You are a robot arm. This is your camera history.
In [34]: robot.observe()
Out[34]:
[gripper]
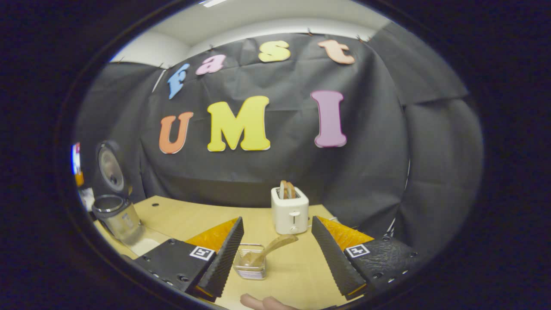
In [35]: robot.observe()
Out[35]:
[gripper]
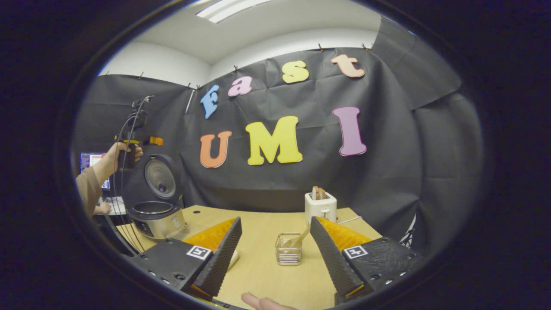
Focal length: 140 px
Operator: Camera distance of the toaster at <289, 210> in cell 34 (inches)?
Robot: 18.0 inches
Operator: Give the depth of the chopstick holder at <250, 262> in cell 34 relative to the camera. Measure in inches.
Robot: 9.4 inches
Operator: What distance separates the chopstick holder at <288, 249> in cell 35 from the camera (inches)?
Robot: 13.1 inches
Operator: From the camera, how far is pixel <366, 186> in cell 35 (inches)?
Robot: 26.7 inches
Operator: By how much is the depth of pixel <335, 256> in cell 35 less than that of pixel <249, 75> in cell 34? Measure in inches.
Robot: 23.3 inches
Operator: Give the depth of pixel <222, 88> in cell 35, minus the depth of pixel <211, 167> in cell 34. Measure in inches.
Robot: 13.1 inches
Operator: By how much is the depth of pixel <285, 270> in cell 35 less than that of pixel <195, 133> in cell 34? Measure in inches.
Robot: 17.2 inches
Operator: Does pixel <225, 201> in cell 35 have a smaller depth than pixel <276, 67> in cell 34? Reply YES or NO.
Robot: NO
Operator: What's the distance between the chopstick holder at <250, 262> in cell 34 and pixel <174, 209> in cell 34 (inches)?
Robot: 26.7 inches
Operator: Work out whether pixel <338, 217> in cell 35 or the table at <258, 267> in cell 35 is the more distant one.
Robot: pixel <338, 217> in cell 35
